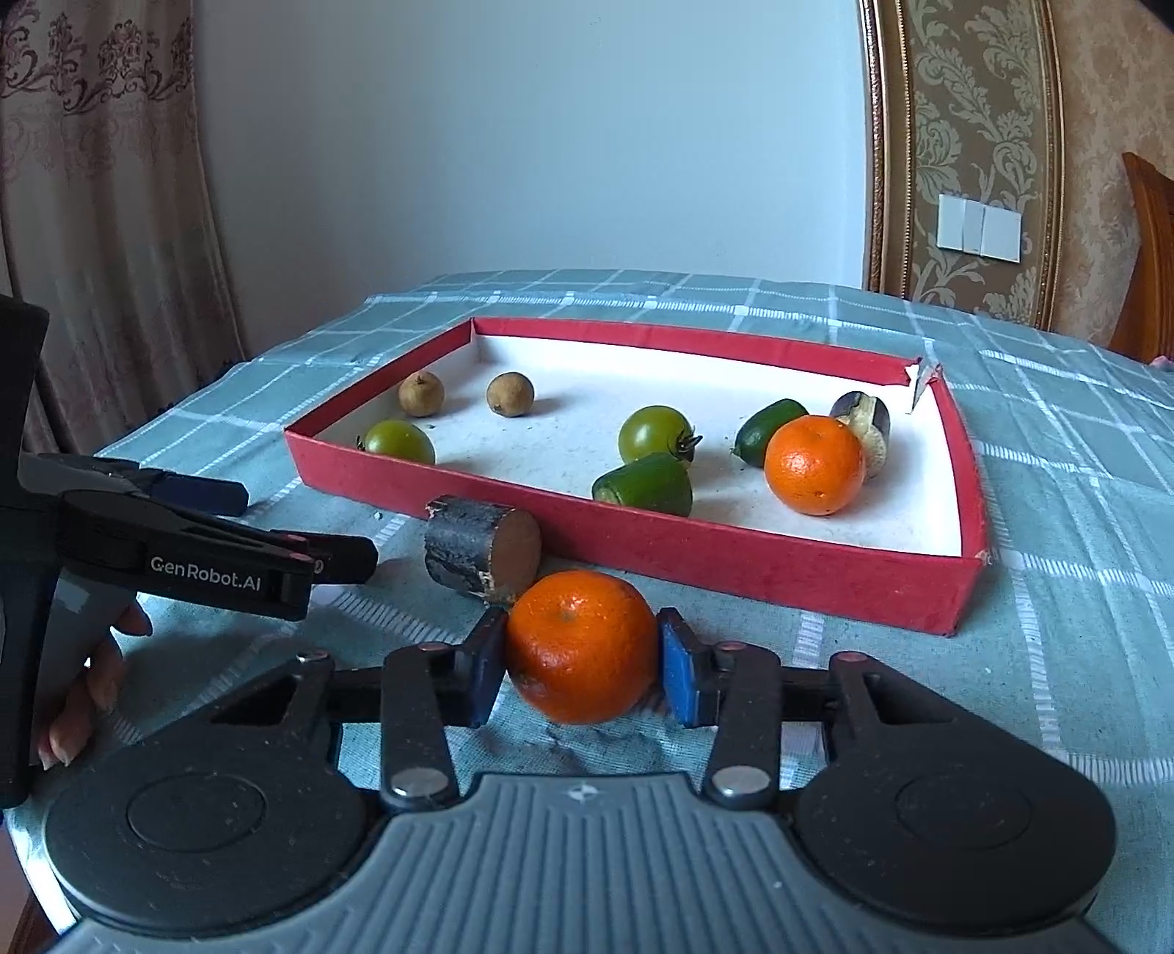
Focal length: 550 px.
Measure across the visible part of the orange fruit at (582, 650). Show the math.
Actual span ~ 3.7 cm
Edge pixels: (582, 569), (582, 723)
Span in pixels = 723 - 569 = 154 px
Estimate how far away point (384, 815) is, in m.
0.053
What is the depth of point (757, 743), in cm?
6.4
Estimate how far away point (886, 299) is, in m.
0.534
